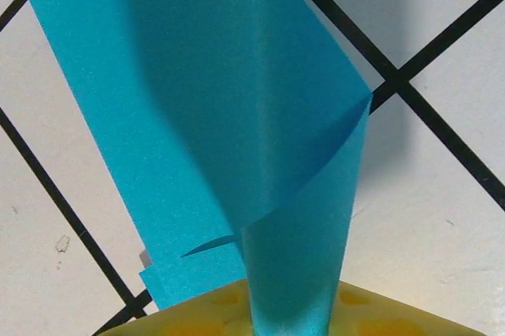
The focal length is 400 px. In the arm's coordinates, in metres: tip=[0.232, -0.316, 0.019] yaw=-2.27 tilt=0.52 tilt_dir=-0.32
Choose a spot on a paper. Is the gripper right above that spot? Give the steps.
Paper: at (214, 92)
Going straight down, the gripper lands at: (288, 298)
Offset right in the image ~ -0.022 m
Offset up in the image ~ 0.051 m
Image right, in the arm's axes = (cos(yaw), sin(yaw)) = (cos(-2.27), sin(-2.27)) = (-0.644, -0.765)
Image up, in the arm's axes = (-sin(yaw), cos(yaw)) = (0.765, -0.644)
Move = offset right * image right + offset up * image up = -0.022 * (-0.644, -0.765) + 0.051 * (0.765, -0.644) = (0.053, -0.016) m
Target = tip + move = (0.232, -0.316) + (0.053, -0.016) = (0.285, -0.332) m
Length of the move = sqrt(0.053**2 + (-0.016)**2) = 0.055 m
Lined up (within 0.02 m)? 0.055 >= 0.02, so no
